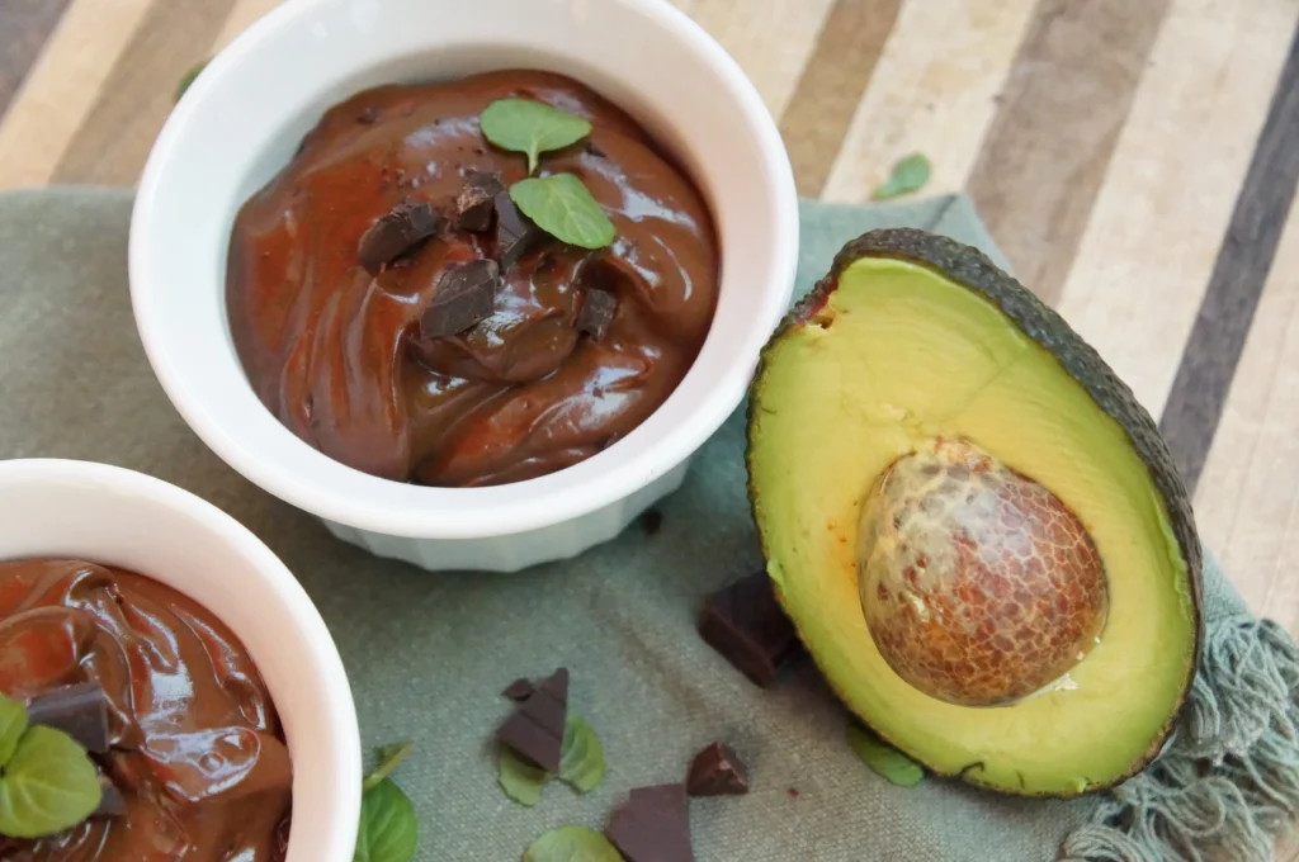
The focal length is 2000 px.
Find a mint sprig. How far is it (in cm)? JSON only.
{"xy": [552, 190], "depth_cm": 31.3}
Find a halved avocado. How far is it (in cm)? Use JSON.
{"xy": [973, 522], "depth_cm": 29.7}
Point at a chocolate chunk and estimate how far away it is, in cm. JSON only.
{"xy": [750, 628], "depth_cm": 33.8}
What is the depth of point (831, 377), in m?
0.302
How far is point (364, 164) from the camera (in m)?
0.321
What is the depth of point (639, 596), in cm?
35.0
